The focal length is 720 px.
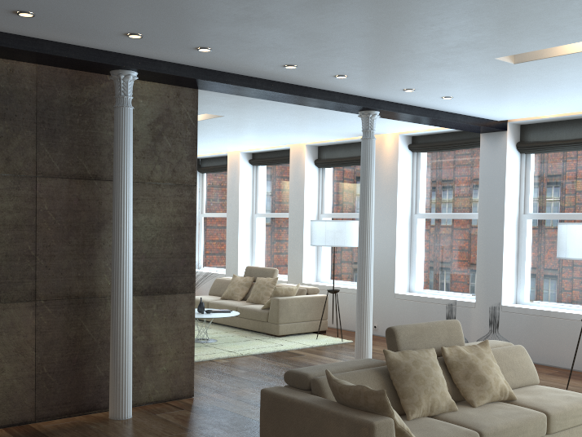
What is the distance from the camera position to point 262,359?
8.79 metres

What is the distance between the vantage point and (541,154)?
935cm

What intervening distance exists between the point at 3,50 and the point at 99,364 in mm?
2655

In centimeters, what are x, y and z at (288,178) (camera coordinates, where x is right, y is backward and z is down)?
(-4, -1311, -71)

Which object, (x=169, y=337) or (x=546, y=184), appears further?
(x=546, y=184)

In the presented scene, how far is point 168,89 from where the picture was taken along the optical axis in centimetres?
658

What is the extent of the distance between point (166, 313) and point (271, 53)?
8.25 feet

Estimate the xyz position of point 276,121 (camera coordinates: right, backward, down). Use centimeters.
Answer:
(-19, -947, -126)

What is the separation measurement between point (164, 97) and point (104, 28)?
1498 mm

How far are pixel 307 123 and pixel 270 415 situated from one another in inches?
224

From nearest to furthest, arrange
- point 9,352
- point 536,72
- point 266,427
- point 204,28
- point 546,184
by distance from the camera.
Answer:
1. point 266,427
2. point 204,28
3. point 9,352
4. point 536,72
5. point 546,184

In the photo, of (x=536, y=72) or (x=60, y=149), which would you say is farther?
(x=536, y=72)

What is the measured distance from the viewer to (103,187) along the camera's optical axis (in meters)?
6.16

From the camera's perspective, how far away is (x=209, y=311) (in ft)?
32.4

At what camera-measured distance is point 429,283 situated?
1060 cm

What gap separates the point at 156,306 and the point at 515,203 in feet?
17.0

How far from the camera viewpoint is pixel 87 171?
6.07 meters

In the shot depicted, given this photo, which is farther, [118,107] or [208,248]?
[208,248]

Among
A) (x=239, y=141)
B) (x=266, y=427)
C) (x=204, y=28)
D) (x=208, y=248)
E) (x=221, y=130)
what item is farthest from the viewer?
(x=208, y=248)

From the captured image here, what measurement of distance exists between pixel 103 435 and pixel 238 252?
8.23 m

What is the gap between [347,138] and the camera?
11475mm

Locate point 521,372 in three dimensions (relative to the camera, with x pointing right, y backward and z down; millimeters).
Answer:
(1848, -5811, 1242)

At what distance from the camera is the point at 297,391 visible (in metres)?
4.59
